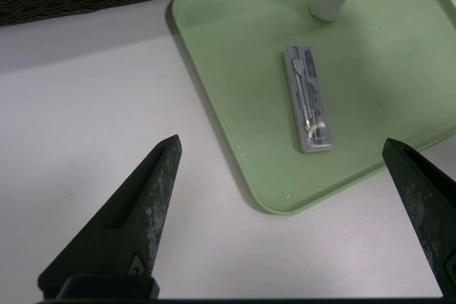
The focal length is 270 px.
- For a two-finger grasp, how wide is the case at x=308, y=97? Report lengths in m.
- 0.035m
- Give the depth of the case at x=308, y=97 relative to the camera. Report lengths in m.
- 0.287m
